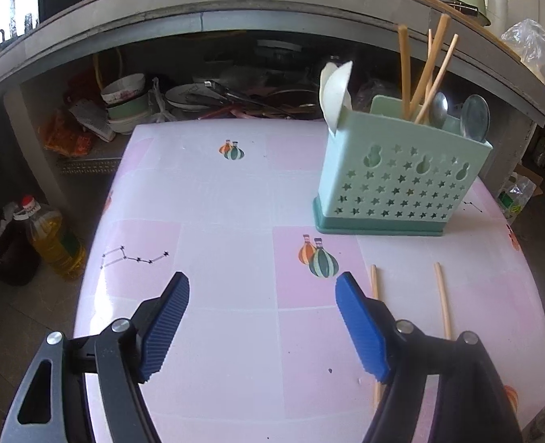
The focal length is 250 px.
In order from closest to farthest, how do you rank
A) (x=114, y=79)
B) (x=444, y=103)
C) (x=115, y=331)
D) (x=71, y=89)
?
(x=115, y=331), (x=444, y=103), (x=71, y=89), (x=114, y=79)

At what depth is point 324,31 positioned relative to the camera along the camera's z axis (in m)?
0.315

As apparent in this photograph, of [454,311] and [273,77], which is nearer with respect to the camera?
[454,311]

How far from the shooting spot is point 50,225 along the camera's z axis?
1.750ft

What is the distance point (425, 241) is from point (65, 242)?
92.8cm

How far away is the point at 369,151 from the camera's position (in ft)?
0.638

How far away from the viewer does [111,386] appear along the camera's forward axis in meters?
0.045

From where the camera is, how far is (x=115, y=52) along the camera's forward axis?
0.667 m

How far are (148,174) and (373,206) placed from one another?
29.3cm

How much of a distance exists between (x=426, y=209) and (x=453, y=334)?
0.474 ft

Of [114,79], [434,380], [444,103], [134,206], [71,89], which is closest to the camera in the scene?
[434,380]

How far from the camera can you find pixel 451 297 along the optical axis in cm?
21.7

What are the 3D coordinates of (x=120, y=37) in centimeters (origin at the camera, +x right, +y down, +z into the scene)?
(-27.7, -34.2, 29.8)

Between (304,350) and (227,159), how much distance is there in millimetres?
274

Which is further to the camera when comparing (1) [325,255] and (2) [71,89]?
(2) [71,89]

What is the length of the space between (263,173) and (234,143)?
0.088 meters

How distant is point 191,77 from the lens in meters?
0.772

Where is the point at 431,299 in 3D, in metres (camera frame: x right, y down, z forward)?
(0.172, 0.084, 0.218)

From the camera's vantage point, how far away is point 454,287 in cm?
22.7

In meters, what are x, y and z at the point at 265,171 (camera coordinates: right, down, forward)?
(-0.009, -0.068, 0.337)

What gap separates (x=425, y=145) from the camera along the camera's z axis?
0.186 metres

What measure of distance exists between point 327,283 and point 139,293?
179 mm

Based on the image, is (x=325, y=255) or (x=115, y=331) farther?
(x=325, y=255)
